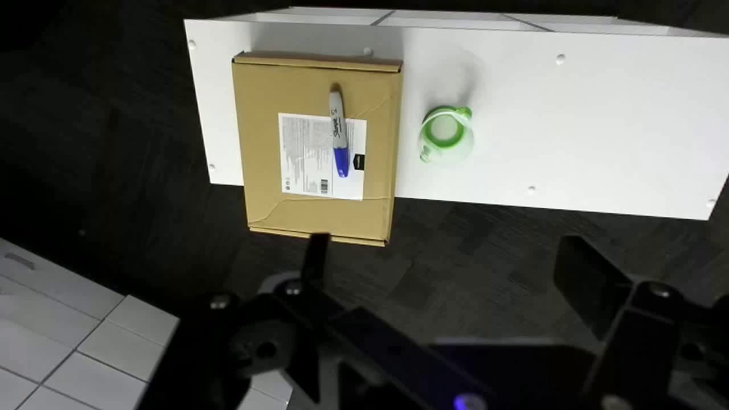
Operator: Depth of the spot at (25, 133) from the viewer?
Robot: It's about 151 centimetres away.
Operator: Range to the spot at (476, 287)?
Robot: Looks like 162 centimetres.
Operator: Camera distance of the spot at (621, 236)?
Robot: About 144 centimetres.
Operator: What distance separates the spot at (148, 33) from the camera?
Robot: 130 centimetres, roughly.
